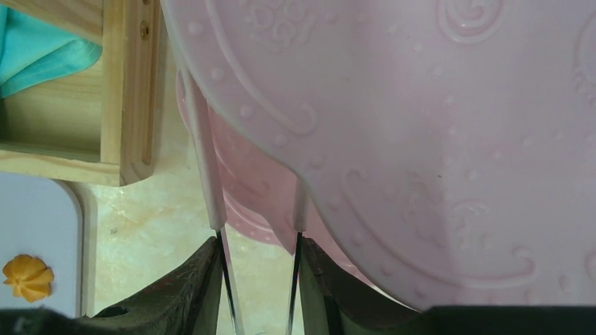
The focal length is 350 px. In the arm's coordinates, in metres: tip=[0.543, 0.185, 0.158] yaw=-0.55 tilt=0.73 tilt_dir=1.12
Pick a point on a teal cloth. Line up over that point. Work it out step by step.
Teal cloth: at (1, 52)
Where the gripper would land: (280, 196)
Offset right in the image ≈ -0.205 m
Offset up in the image ≈ 0.107 m
Image right, in the arm's axes = (cos(yaw), sin(yaw)) = (cos(-0.55), sin(-0.55)) = (0.853, -0.523)
Image up, in the arm's axes = (-sin(yaw), cos(yaw)) = (0.523, 0.853)
Move = offset right × image right + offset up × image up = -0.205 × (0.853, -0.523) + 0.107 × (0.523, 0.853) = (-0.119, 0.198) m
New position = tip + move = (0.543, 0.185) + (-0.119, 0.198) = (0.424, 0.383) m
Distance to move = √((-0.119)² + 0.198²) = 0.231 m
Lined up before moving (within 0.02 m)? 0.231 ≥ 0.02, so no
